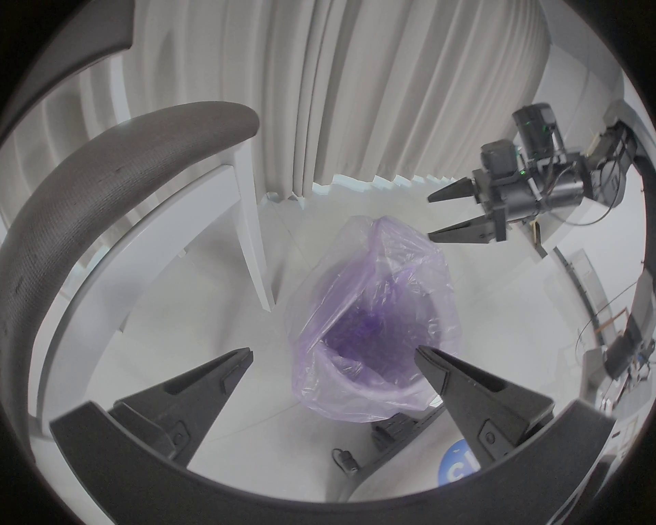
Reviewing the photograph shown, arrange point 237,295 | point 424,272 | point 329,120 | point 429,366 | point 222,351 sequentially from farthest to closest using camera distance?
1. point 329,120
2. point 237,295
3. point 222,351
4. point 424,272
5. point 429,366

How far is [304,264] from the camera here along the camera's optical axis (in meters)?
0.578

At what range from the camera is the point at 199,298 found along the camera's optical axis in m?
0.441

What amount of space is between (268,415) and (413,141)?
135.7cm

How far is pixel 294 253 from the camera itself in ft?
1.954

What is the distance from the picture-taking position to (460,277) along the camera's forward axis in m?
0.672

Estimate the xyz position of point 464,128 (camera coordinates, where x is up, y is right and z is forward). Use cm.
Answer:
(97.7, 98.4, 88.6)

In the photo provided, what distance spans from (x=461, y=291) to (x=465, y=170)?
1.494m

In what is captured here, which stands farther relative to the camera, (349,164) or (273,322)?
(349,164)

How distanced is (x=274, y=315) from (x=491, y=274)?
1.036 metres

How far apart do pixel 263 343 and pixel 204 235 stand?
0.454 m

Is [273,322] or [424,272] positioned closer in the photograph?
[424,272]

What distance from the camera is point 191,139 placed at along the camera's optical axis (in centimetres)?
8.2

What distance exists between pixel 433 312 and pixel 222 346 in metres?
0.480

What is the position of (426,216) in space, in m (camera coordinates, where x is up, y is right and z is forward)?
(0.260, 0.540, 0.893)

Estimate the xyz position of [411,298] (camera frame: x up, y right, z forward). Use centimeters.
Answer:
(-6.5, 15.1, 30.5)

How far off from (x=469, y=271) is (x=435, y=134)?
2.839 feet

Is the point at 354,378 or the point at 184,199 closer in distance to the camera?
the point at 184,199

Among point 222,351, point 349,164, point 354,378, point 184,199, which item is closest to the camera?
point 184,199

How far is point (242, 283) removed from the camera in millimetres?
497

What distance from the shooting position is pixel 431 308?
27.5cm

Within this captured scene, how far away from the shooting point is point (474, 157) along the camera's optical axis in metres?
1.216

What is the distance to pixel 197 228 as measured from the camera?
139mm
